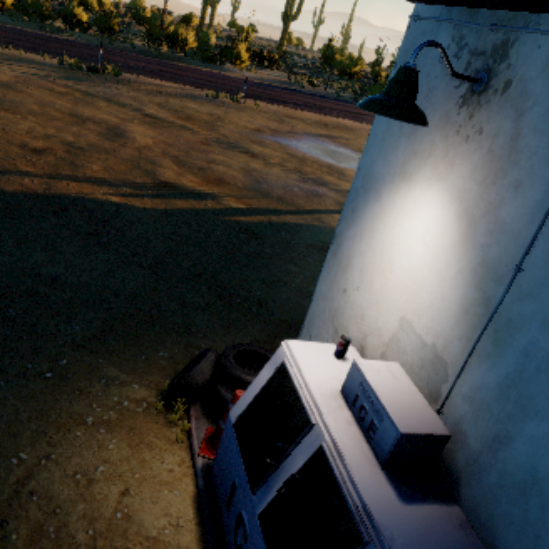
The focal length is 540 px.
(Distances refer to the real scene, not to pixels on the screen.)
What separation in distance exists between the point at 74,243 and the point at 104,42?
96.9ft

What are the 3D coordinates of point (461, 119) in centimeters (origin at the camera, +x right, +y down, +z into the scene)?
(119, -99, 368)

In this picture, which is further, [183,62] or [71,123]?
[183,62]

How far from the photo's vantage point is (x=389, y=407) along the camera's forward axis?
3272mm

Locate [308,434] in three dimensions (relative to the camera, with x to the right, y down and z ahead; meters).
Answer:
(0.22, 1.08, 3.54)

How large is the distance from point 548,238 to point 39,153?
40.0ft

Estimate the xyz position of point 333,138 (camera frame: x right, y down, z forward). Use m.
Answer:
(2.41, -5.69, 23.57)

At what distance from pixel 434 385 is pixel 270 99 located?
87.9 feet

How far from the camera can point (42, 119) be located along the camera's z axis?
15.1 meters

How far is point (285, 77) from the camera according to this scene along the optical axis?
41108 mm

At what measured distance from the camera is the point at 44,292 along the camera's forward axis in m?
7.15

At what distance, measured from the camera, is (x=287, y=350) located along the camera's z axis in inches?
164

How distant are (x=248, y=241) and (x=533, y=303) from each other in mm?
8177

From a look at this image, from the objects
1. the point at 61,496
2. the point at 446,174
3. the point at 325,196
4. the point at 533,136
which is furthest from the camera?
the point at 325,196

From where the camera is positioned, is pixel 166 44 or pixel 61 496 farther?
pixel 166 44

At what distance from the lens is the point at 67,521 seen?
13.3 feet

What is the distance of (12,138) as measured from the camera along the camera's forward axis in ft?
42.5

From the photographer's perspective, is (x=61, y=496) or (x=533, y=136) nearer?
(x=533, y=136)

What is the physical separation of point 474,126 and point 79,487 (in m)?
4.07

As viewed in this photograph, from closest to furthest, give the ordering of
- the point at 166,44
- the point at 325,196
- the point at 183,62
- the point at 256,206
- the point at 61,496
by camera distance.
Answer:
the point at 61,496 → the point at 256,206 → the point at 325,196 → the point at 183,62 → the point at 166,44

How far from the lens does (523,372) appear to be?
9.42ft

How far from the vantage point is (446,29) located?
13.1ft

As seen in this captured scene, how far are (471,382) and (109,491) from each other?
308 cm
